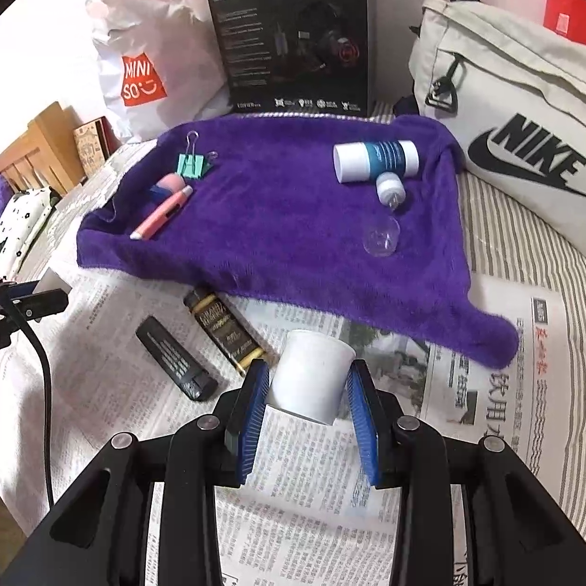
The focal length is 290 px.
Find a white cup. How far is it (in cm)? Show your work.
Location: (314, 361)
Opposite edges: (298, 416), (324, 335)
Apparent span = √((324 - 298)² + (416 - 335)²) = 85 px
Actual span ≈ 3.3 cm
Distance from the camera = focal length × actual span / apparent span = 290 × 3.3 / 85 = 11.3 cm
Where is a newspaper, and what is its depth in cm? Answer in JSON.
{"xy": [306, 518], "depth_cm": 12.3}
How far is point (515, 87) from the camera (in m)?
0.16
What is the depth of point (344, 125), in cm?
27.0
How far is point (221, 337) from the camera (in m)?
0.18
